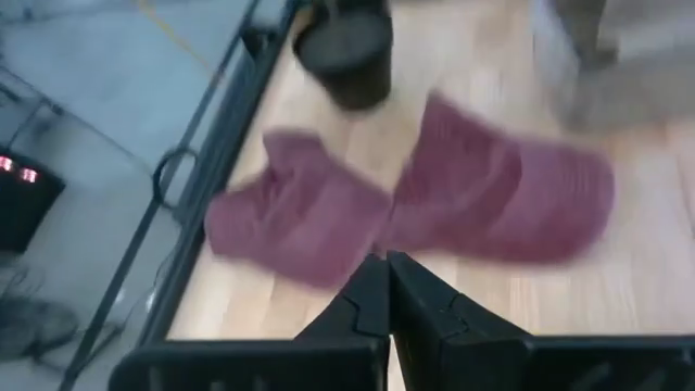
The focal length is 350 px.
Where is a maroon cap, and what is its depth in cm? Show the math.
Pixel: (503, 197)
Endpoints: (405, 169), (596, 238)
Apparent size = sqrt((596 - 405)^2 + (238 - 169)^2) = 203 px
Actual size: about 19.3 cm
Distance from the camera = focal length * actual size / apparent size = 350 * 19.3 / 203 = 33.3 cm
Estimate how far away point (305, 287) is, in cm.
37.9
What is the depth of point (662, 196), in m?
0.318
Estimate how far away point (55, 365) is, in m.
1.338
